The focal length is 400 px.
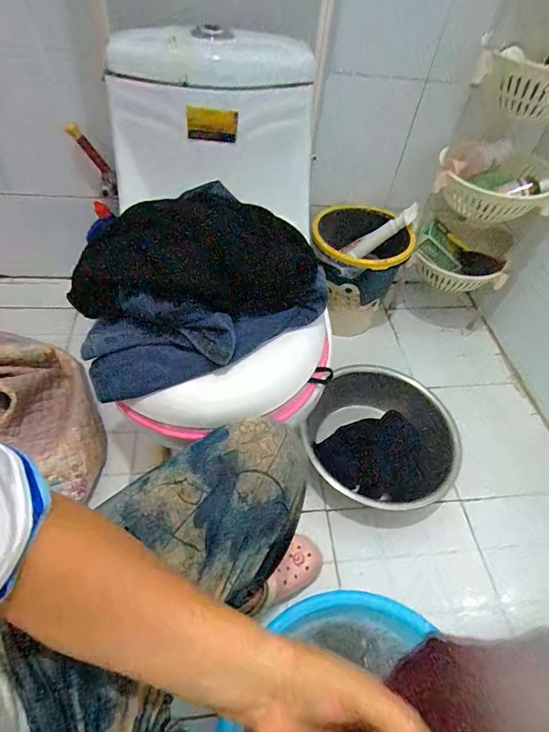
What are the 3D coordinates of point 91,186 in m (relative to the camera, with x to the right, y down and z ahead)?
(-0.442, -0.435, 0.967)

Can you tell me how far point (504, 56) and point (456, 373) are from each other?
0.76m

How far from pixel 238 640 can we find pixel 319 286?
1.280 ft

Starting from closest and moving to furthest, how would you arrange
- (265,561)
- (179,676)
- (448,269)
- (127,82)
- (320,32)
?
(179,676) < (265,561) < (127,82) < (320,32) < (448,269)

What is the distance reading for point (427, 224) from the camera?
103.9 cm

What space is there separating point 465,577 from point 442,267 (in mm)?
748

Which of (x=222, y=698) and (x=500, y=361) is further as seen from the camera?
(x=500, y=361)

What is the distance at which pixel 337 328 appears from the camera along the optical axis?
1.13 meters

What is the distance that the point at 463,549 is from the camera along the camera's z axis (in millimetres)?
802

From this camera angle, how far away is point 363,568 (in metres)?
0.79

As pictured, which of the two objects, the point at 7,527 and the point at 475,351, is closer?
the point at 7,527

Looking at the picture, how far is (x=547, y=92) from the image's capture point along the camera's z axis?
2.785 ft

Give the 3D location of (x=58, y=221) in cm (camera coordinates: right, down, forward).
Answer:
(-59.8, -39.9, 110.6)

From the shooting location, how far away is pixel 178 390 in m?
0.46

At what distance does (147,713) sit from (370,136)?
3.725ft

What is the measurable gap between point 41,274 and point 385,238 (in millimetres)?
975

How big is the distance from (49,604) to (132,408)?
235mm

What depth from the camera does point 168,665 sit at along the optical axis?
0.867 ft

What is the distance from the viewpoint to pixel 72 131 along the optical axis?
81.0cm

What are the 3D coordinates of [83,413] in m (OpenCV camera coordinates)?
(-0.381, 0.096, 0.798)

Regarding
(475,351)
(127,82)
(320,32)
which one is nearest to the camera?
(127,82)

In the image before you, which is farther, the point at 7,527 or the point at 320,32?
the point at 320,32

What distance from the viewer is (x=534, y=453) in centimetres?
98.7
